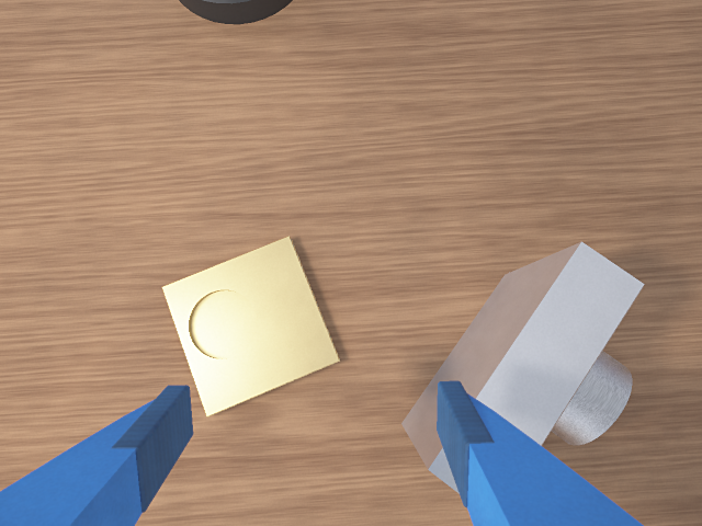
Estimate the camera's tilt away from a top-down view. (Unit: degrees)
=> 10 deg
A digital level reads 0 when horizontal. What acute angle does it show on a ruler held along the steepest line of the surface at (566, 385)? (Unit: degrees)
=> 0 deg
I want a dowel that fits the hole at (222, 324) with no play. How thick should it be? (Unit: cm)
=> 3.6 cm
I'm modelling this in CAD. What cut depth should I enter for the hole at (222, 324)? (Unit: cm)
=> 0.4 cm
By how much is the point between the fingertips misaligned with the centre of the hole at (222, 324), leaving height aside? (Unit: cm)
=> 6.3 cm
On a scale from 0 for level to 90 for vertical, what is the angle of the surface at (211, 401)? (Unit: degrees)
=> 0 deg
